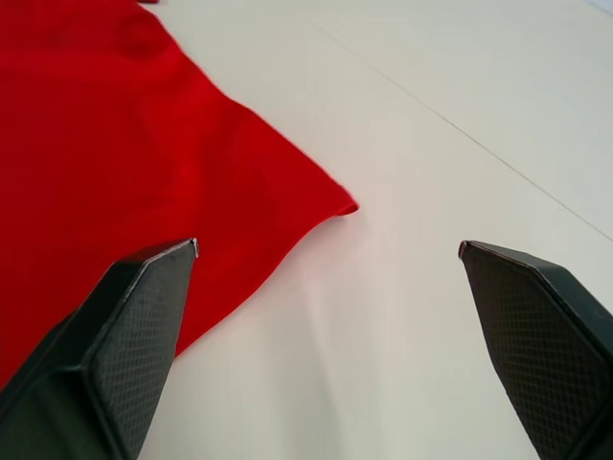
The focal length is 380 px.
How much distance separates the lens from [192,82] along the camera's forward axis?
10.16 inches

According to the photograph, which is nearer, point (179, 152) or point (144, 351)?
point (144, 351)

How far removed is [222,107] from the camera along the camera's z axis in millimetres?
248

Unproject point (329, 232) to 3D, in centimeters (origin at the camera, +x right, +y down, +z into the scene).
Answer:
(1.2, 0.3, 20.5)

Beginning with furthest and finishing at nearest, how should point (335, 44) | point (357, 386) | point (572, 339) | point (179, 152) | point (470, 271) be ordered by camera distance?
point (335, 44) > point (179, 152) > point (357, 386) > point (470, 271) > point (572, 339)

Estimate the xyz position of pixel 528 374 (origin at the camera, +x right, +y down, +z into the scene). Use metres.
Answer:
(0.042, 0.028, 0.071)

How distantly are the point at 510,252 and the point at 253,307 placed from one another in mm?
119

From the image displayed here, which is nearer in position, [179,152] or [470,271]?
[470,271]

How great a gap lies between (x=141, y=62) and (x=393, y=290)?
0.226m

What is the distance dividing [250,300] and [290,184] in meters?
0.073

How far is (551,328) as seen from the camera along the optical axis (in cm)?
6.5

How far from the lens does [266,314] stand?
0.174 meters

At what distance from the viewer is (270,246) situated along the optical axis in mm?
191

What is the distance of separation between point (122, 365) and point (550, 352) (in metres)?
0.073

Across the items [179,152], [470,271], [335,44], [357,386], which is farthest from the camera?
[335,44]

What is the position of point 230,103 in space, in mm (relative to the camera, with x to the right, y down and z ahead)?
(-52, -82, 251)

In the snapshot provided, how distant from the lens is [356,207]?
0.216 m

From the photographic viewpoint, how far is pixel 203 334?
0.536 feet

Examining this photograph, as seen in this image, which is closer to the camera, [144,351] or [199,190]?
[144,351]

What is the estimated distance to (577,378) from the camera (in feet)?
0.194

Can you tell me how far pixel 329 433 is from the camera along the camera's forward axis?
149 millimetres

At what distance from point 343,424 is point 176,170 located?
0.156 metres

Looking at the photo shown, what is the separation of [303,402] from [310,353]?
0.021 meters
